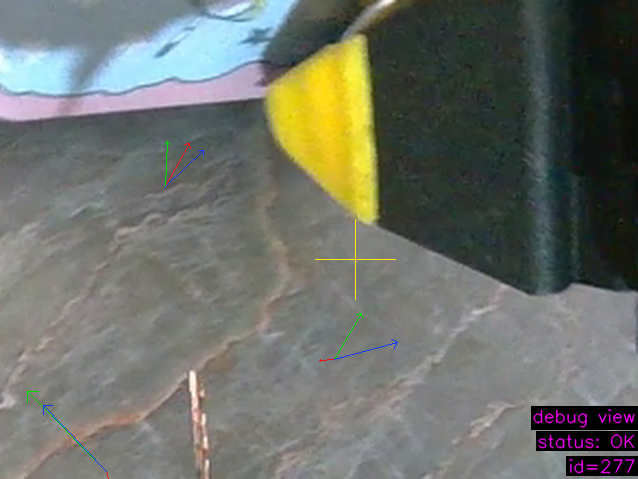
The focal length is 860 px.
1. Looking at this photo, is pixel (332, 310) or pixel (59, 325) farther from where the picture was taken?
pixel (332, 310)
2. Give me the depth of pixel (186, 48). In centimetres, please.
~17.4 cm
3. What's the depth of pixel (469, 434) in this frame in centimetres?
~24.3 cm
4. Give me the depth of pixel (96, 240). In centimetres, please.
~19.8 cm
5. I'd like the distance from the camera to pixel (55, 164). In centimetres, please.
~19.8 cm
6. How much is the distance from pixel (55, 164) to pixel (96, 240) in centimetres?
~2.1 cm
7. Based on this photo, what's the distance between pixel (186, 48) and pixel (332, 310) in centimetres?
~8.5 cm
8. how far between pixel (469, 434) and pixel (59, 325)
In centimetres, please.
~12.0 cm
